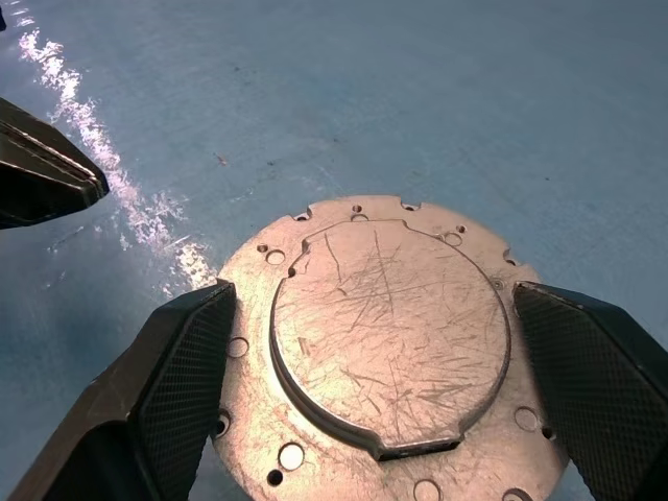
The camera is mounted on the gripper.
Compute the depth of the lid located at (389, 333) in camera coordinates. (in m) Number only. 0.092
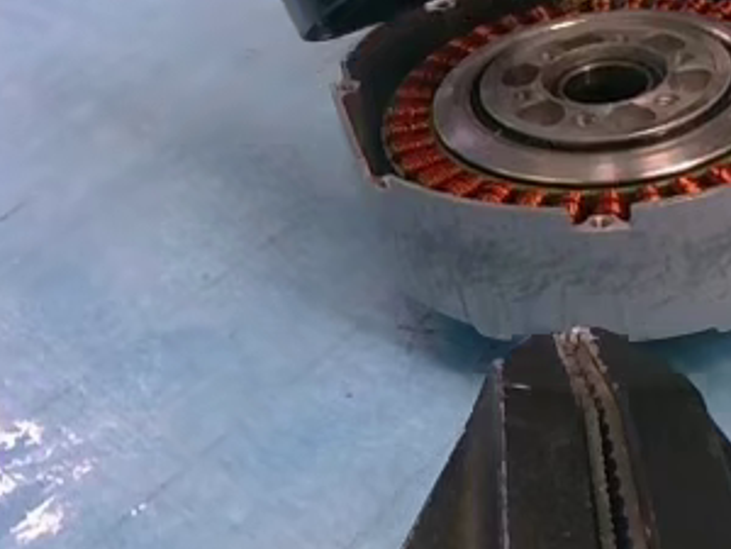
Compute the depth of point (544, 325) in camera coordinates. (in m) Number only. 0.137
